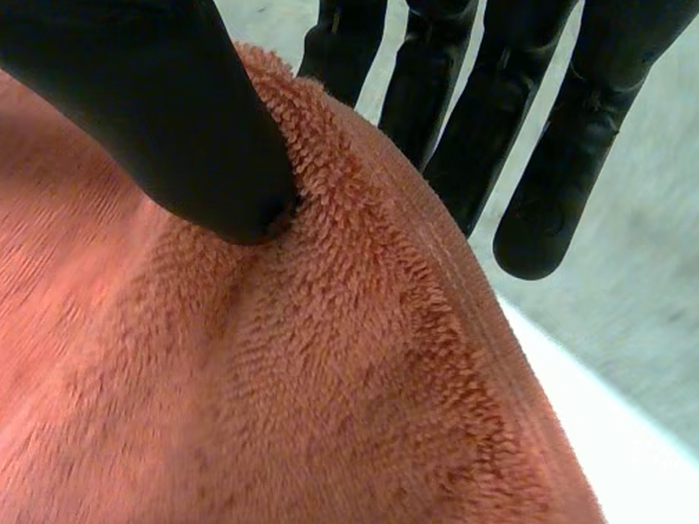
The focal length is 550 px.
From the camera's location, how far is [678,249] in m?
0.51

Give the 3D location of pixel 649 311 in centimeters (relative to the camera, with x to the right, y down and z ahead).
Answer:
(30.3, 5.0, 54.1)

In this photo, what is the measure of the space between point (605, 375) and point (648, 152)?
224mm

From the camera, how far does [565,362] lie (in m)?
0.53

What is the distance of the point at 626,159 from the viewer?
51.9 centimetres

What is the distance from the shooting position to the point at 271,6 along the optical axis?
0.71 meters

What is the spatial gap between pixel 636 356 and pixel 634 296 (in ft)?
0.21

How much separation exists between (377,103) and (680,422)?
477 mm

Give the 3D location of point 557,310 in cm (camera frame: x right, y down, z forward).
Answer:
(22.9, 5.3, 59.5)

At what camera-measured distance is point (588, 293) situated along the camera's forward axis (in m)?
0.57

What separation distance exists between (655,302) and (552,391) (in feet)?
0.50

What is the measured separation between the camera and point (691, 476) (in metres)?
0.47

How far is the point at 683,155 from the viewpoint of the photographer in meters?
0.49

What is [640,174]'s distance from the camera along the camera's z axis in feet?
1.69

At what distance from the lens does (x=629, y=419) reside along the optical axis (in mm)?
500

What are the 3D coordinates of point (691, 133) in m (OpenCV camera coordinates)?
(0.309, -0.117, 0.483)

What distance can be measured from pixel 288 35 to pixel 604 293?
1.628ft
